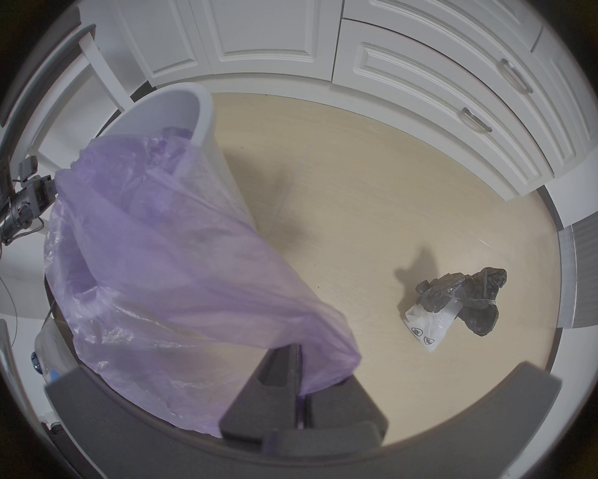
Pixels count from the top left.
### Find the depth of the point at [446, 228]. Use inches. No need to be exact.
12

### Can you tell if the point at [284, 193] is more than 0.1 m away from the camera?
Yes.

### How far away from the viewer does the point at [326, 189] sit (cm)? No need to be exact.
33

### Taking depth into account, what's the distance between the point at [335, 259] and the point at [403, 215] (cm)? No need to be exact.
19

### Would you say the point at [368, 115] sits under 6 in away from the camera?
No.

